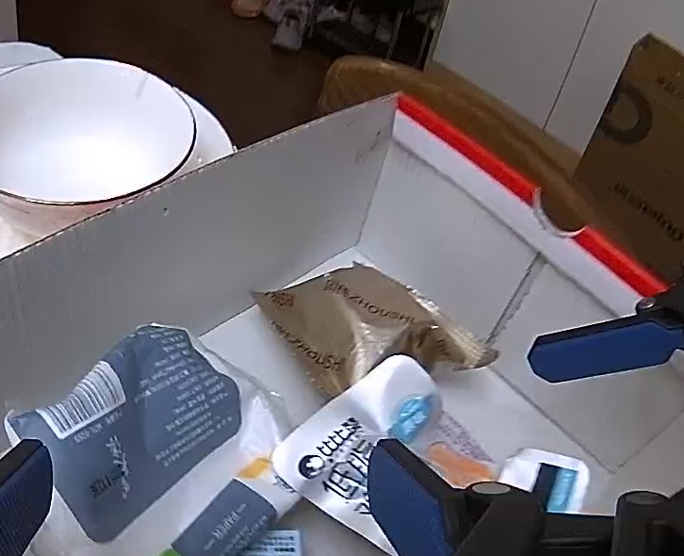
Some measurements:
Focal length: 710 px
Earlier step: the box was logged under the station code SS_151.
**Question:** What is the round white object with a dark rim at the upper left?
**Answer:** It is a bowl.

**Question:** Would you say the blue-white pouch at (144, 438) lies more than 9 cm from where the camera is?
**Answer:** yes

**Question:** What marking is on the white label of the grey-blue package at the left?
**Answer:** A barcode

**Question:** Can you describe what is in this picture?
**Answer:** An open white box with a red edge holds several packaged items, including a gold-brown packet and a grey-blue and clear package, with a white bowl beside it and dark blue gripper fingers in front.

**Question:** camera to point (336, 394) distance pls
Report lengths in centimeters. Reply in plain English.
**Answer:** The camera is 29.4 cm from point (336, 394).

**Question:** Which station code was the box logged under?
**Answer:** The box was logged under station code SS_151.

